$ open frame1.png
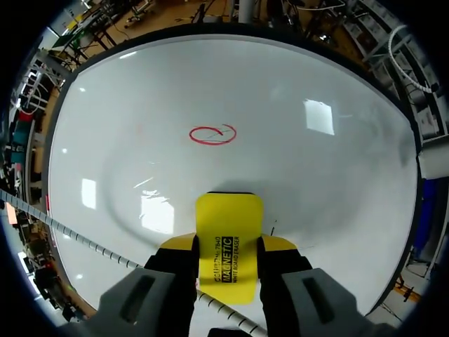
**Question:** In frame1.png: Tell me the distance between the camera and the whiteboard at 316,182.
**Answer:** It's 12.9 centimetres away.

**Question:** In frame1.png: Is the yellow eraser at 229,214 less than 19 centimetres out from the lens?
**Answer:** yes

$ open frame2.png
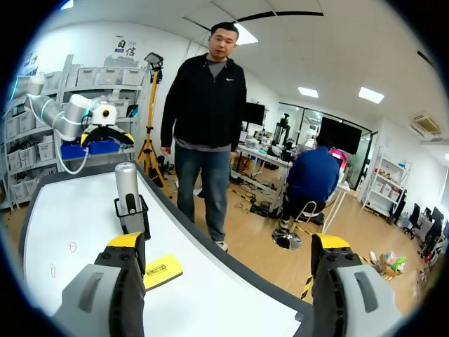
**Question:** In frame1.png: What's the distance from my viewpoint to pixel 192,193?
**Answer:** I'd estimate 13.0 centimetres.

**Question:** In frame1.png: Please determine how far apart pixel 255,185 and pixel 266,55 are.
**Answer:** 15.7 centimetres or so.

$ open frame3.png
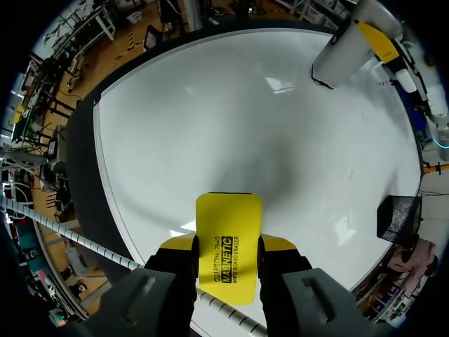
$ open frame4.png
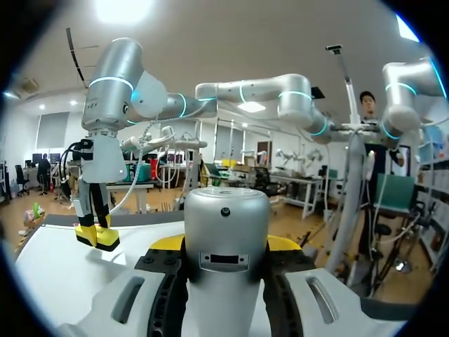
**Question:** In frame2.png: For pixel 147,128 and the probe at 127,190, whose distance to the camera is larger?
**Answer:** Pixel 147,128 lies farther out.

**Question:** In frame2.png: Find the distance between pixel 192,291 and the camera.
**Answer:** Depth: 21.8 centimetres.

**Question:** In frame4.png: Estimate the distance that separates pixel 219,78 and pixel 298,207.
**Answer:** 335.6 centimetres

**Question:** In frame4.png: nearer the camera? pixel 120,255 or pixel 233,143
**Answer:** pixel 120,255

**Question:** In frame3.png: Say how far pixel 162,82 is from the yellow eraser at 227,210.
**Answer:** I get 19.9 centimetres.

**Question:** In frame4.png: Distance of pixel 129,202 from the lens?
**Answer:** Roughly 245.2 centimetres from the viewpoint.

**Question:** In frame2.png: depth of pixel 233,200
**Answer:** That's 214.0 centimetres.

